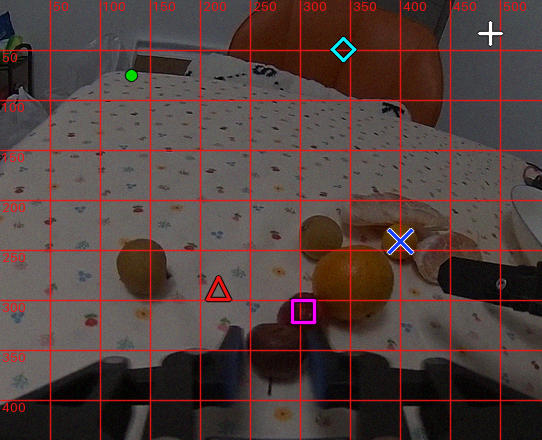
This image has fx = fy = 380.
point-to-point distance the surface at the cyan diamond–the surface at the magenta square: 79 centimetres
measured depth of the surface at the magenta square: 17 centimetres
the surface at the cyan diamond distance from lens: 81 centimetres
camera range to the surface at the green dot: 44 centimetres
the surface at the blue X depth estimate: 24 centimetres
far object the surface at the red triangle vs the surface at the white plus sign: the surface at the white plus sign
